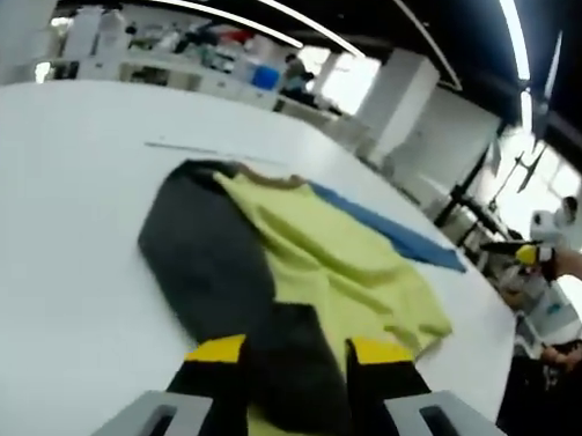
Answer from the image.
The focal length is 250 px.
Checking: how far is pixel x=377, y=294 from pixel x=395, y=286? Measure in metres. Leave out the unit.
0.039
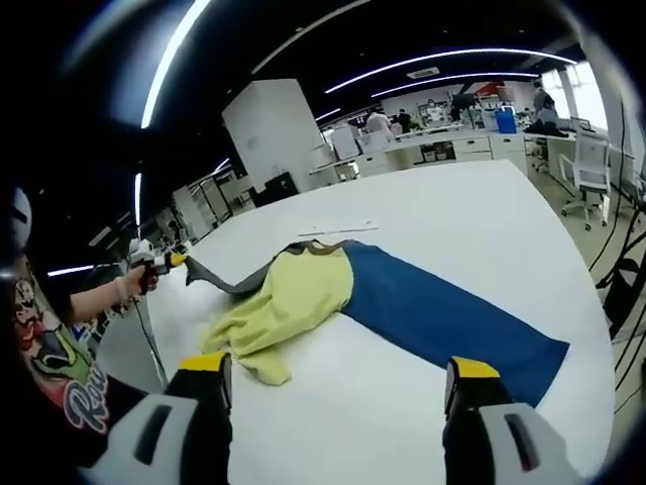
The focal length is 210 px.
Checking: how far is pixel x=168, y=307 from pixel x=459, y=379? Measure in metres. Leave out the unit.
0.925
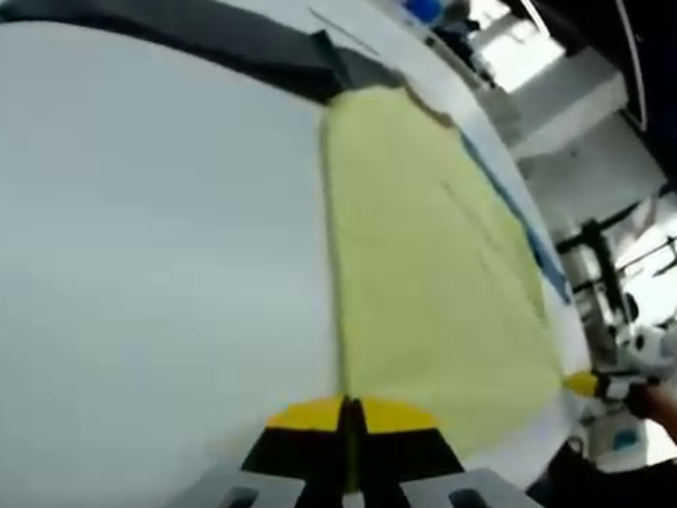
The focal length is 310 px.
Checking: how far is pixel x=461, y=105 from pixel x=217, y=134? Measure in metres. Leave out the unit.
0.699
